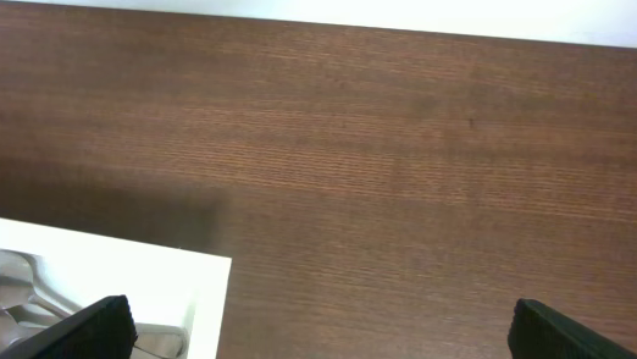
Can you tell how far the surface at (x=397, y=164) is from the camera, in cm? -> 32.4cm.
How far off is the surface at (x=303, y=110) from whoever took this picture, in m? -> 0.336m.
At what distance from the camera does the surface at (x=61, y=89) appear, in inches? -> 13.9in.
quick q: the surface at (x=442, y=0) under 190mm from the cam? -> No.
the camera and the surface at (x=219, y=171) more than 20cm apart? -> Yes.
